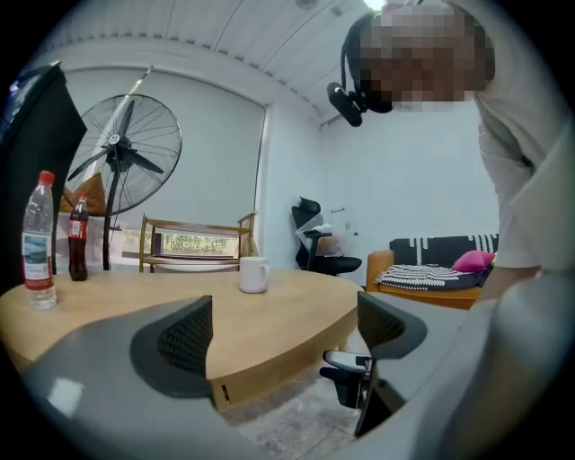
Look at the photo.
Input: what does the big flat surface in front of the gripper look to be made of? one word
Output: Wood
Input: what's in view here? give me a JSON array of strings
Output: ["table", "white mug", "clear bottle with red cap", "bottle of dark drink", "large fan", "wooden chair", "black office chair", "orange sofa", "pink cushion", "person wearing headset"]
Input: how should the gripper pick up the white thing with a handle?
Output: Close gently around the mug's body or its handle and keep it upright in case there's liquid inside.
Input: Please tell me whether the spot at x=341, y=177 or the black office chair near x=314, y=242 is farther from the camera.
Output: The spot at x=341, y=177
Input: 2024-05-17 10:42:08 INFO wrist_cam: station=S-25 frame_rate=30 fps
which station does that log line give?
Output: Station S-25
